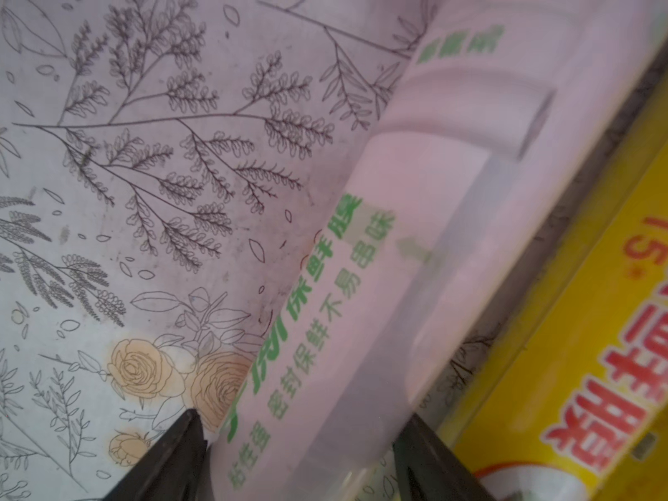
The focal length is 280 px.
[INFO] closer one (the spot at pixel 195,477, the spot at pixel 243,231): The spot at pixel 195,477
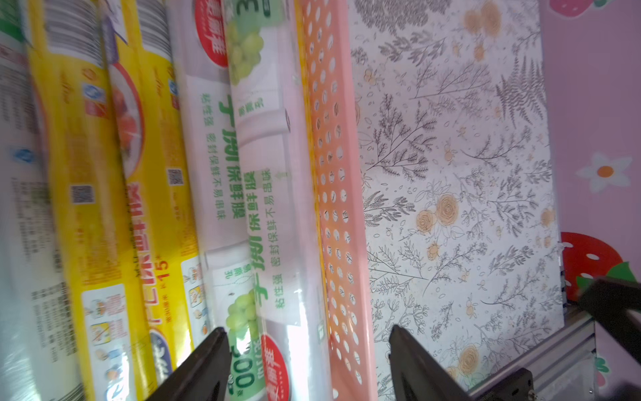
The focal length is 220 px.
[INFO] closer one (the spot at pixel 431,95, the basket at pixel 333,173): The basket at pixel 333,173
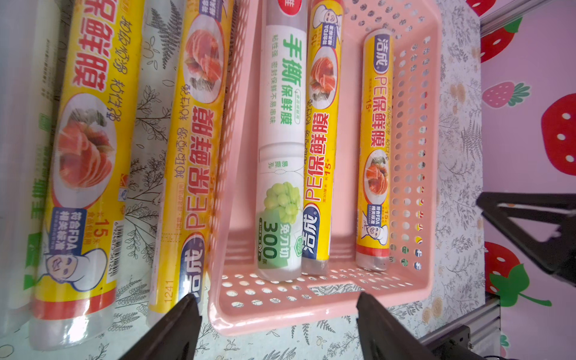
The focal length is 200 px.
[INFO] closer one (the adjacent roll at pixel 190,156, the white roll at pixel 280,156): The adjacent roll
